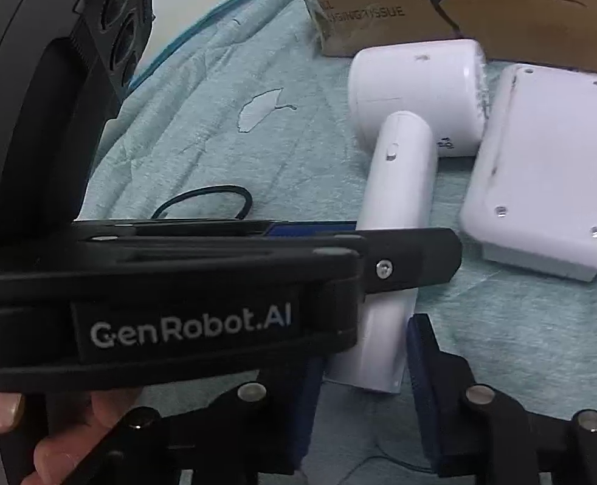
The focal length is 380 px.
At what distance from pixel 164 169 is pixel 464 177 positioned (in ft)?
0.783

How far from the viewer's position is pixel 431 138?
0.445 feet

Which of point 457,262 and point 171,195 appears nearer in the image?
point 457,262

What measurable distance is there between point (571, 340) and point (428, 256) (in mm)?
58

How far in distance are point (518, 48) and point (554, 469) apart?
7.69 inches

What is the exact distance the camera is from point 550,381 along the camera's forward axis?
93 mm

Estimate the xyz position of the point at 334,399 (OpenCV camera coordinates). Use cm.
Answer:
(1.1, 5.7, 12.8)

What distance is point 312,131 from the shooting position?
229 millimetres

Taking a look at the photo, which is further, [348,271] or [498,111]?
[498,111]

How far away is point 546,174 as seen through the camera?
109mm

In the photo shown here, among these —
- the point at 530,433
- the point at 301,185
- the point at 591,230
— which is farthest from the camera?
the point at 301,185

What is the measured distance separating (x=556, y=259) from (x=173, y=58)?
46.1 cm

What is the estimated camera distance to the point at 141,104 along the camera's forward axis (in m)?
0.383

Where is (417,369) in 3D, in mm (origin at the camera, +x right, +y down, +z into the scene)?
(31, 35, 95)

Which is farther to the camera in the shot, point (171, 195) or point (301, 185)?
point (171, 195)

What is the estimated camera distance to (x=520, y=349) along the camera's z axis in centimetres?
10.4

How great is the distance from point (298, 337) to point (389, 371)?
5.5 cm

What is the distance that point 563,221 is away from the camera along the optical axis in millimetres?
98

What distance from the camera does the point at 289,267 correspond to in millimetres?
70

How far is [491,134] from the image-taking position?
0.128 m

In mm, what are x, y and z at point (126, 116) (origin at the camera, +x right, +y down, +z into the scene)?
(-202, -137, 382)

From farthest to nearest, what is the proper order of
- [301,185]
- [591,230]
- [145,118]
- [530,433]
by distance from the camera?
1. [145,118]
2. [301,185]
3. [591,230]
4. [530,433]

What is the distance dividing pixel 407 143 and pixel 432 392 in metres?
0.091
